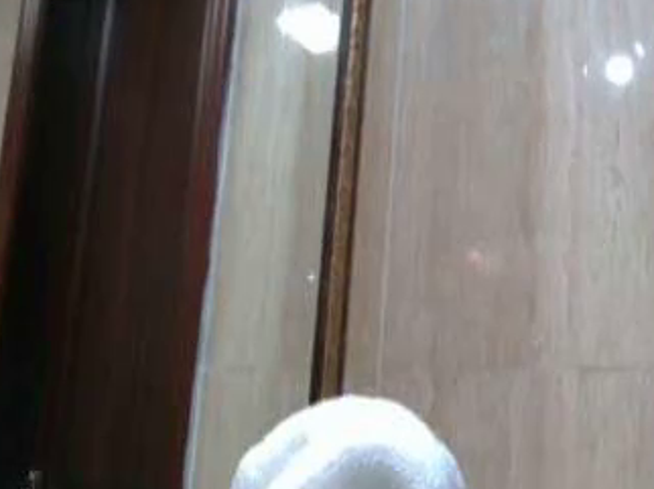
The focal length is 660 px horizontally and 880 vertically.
1. What distance is there between the point at (531, 272) and the point at (238, 242) in inches? Roughly is fine.
20 inches
2. The point at (86, 236) and the point at (238, 185): which of them is farther from the lens?
the point at (86, 236)
3. Which has more distance from the camera: the point at (238, 242) or the point at (583, 138)?
the point at (238, 242)
4. How far away does the point at (531, 272) sit from the point where this was shot in inches? Roughly is fine.
29 inches
5. How far is the point at (638, 325) from where the picture was taken in inches? Roughly is fine.
26 inches
